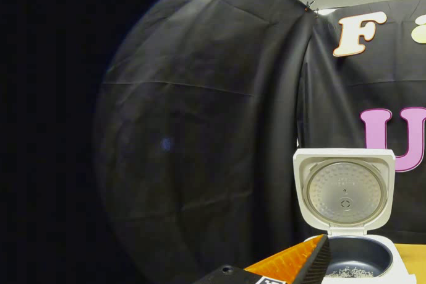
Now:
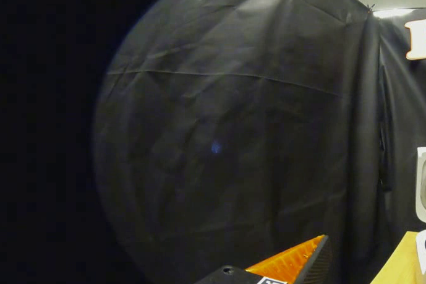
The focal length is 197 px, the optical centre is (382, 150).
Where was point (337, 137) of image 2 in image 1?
[241, 136]
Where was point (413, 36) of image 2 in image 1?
[344, 32]
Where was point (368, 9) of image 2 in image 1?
[305, 6]
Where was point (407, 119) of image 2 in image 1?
[324, 118]
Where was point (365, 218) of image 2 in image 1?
[279, 219]
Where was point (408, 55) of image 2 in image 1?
[335, 52]
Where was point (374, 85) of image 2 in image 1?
[293, 83]
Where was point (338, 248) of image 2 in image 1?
[249, 248]
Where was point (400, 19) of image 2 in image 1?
[337, 15]
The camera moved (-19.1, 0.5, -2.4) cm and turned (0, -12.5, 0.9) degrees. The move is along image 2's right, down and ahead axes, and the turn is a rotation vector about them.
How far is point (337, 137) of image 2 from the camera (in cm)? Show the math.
Match in image 1: (241, 136)
Lens distortion: too large to triangulate
Estimated depth ≈ 65.7 cm
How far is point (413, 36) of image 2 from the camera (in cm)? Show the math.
Match in image 1: (344, 32)
Lens distortion: too large to triangulate
Estimated depth ≈ 92.2 cm
